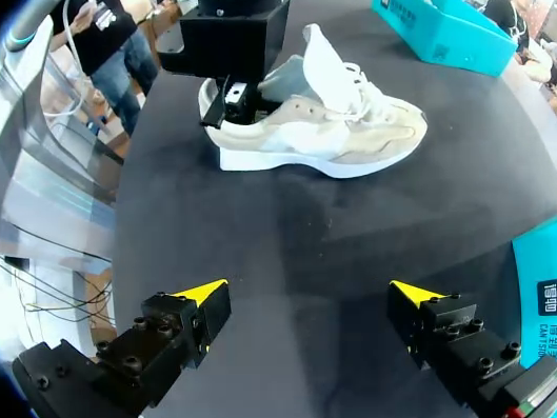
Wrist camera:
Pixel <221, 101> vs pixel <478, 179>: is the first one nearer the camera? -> yes
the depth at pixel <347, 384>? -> 19.1 cm
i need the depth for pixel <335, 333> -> 21.6 cm
